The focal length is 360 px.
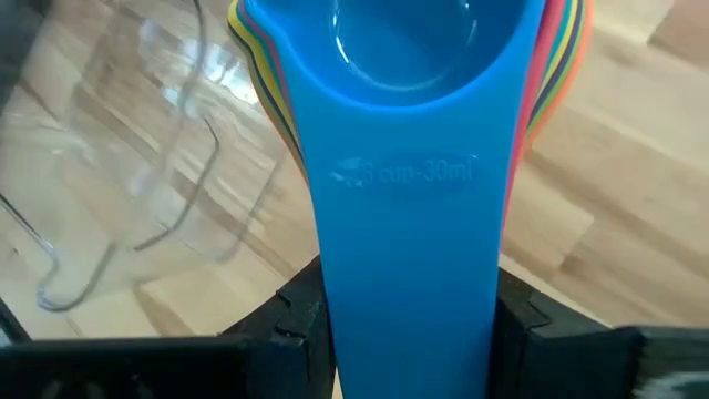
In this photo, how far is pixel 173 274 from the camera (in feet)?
0.94

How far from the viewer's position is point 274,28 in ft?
0.23

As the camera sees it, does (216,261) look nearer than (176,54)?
Yes

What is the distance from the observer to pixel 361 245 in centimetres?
7.2

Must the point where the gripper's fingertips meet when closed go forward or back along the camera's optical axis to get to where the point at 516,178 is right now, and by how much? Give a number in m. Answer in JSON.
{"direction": "forward", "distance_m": 0.096}

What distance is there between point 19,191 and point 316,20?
1.455 ft

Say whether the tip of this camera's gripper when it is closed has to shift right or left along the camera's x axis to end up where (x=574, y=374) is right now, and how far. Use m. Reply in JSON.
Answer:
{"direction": "right", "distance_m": 0.019}

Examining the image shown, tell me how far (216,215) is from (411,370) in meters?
0.23

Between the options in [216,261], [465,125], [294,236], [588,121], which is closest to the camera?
[465,125]

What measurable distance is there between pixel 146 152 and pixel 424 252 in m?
0.31

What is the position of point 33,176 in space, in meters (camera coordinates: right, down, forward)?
(-0.326, -0.024, 0.354)

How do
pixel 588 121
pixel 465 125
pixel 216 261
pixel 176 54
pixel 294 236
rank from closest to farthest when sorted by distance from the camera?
1. pixel 465 125
2. pixel 588 121
3. pixel 294 236
4. pixel 216 261
5. pixel 176 54

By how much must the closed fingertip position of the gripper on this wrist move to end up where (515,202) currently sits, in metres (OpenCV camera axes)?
(0.077, -0.018, 0.096)

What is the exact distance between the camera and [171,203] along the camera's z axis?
0.955 feet

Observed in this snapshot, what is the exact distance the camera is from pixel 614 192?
0.19 m

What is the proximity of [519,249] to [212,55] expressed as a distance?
0.27 meters

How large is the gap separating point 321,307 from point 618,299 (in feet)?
0.61

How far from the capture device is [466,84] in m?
0.07

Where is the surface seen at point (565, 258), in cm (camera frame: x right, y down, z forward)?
(11.1, 3.1, 19.5)

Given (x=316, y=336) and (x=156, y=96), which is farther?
(x=156, y=96)

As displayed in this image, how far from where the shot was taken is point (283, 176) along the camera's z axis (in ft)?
0.84

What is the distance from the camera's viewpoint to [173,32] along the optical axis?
300mm

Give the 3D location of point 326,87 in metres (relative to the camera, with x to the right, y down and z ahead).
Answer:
(-0.007, -0.021, 0.067)

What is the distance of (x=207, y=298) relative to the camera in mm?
274

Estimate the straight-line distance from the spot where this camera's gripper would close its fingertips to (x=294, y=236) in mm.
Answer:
154

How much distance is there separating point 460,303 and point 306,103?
0.164 feet

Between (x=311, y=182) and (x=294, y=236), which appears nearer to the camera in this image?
(x=311, y=182)
